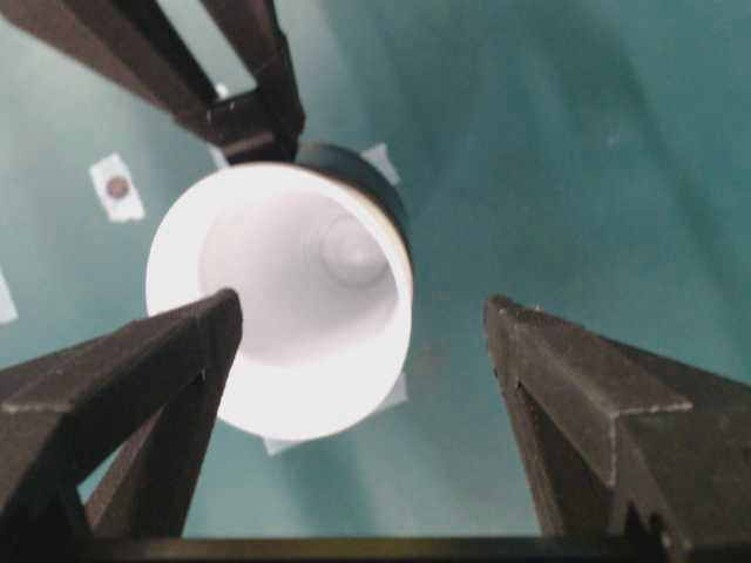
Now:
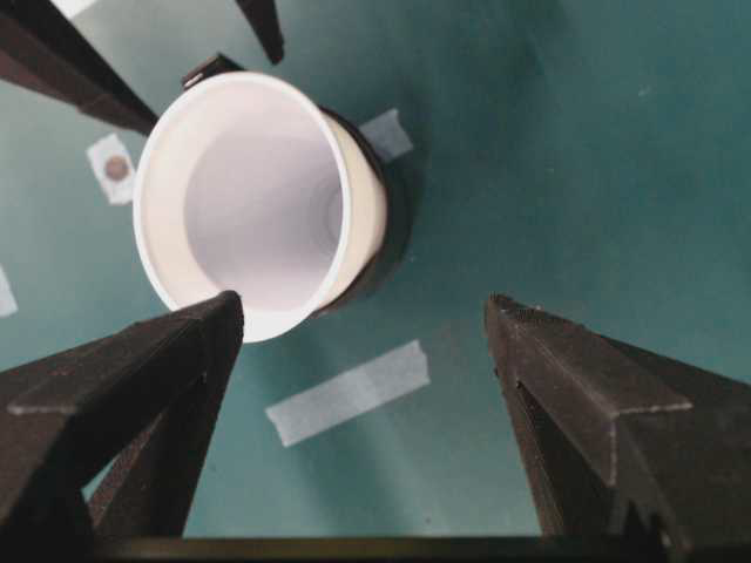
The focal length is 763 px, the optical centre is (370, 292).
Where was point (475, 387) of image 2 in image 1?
[450, 406]
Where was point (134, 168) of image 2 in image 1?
[135, 190]
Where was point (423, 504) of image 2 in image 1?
[397, 514]
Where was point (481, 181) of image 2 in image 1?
[463, 215]
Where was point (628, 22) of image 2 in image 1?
[602, 76]
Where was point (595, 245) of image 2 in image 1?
[565, 279]
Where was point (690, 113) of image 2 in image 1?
[656, 162]
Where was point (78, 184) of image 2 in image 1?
[79, 200]
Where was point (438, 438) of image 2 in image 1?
[414, 452]
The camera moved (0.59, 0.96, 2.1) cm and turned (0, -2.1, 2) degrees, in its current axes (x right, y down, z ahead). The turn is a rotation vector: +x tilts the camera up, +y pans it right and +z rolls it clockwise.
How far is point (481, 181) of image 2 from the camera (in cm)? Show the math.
Match in image 1: (463, 215)
Lens distortion: small
With the camera's turn undone = (463, 215) rotated by (0, 2.1, -2) degrees = (489, 211)
Disparity in y = 211 - 181 = 30 px
Pixels from centre = 211 - 292 = -81 px
Depth = (focal length * move down - pixels from centre * move ahead) / disparity = (763 * 0.96 - (-81) * 2.1) / 30 = (732.48 - (-170.1)) / 30 = 902.58 / 30 = 30.1 cm
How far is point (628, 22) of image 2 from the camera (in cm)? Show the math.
Match in image 1: (602, 76)
Lens distortion: small
With the camera's turn undone = (602, 76) rotated by (0, 2.1, -2) degrees = (625, 65)
Disparity in y = 65 - 22 = 43 px
Pixels from centre = 65 - 292 = -227 px
Depth = (focal length * move down - pixels from centre * move ahead) / disparity = (763 * 0.96 - (-227) * 2.1) / 43 = (732.48 - (-476.7)) / 43 = 1209.18 / 43 = 28.1 cm
